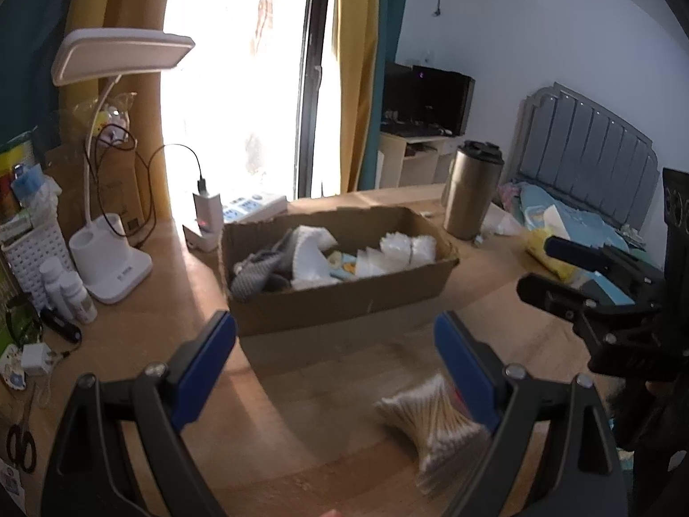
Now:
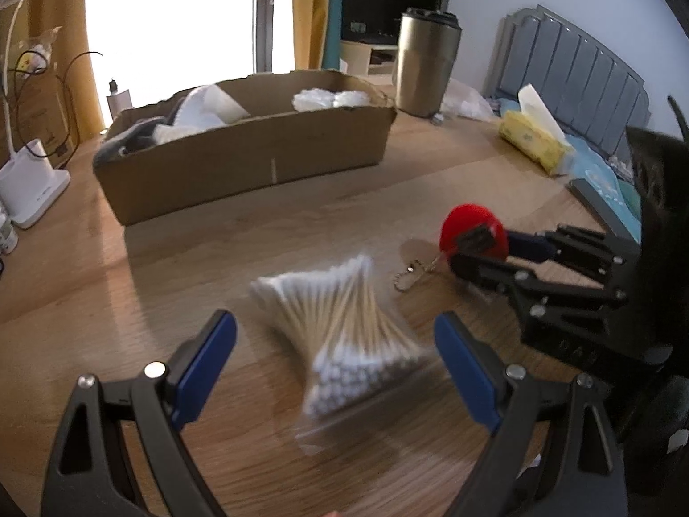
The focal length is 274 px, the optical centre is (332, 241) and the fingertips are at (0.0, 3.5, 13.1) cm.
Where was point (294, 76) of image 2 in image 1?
[375, 213]
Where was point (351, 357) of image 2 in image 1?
[445, 436]
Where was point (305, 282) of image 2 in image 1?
[415, 397]
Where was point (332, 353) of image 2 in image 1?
[436, 435]
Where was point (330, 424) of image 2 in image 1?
[435, 474]
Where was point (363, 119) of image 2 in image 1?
[437, 271]
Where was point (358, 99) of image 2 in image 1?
[429, 246]
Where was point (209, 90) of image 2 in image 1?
[320, 234]
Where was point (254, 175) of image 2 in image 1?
[355, 309]
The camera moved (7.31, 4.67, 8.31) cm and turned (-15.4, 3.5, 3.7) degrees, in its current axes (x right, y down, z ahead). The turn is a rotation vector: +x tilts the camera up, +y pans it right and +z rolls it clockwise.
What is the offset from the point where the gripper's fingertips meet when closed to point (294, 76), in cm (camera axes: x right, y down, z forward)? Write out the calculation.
In image 1: (375, 213)
Lens distortion: too large to triangulate
Estimated depth ~ 27.0 cm
Right of the camera ~ -4.4 cm
Down from the camera ~ -18.9 cm
Offset = (right, down, depth) - fingertips = (-4.4, -18.9, 27.0) - (0.0, 3.5, 13.1) = (-4.4, -22.4, 13.9) cm
Between the fingers? no
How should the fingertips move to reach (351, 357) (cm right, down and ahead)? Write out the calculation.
In image 1: (445, 436)
Lens distortion: too large to triangulate
Estimated depth ~ 11.3 cm
Right of the camera ~ 0.9 cm
Down from the camera ~ 5.1 cm
Offset = (right, down, depth) - fingertips = (0.9, 5.1, 11.3) - (0.0, 3.5, 13.1) = (0.9, 1.6, -1.8) cm
Between the fingers? maybe
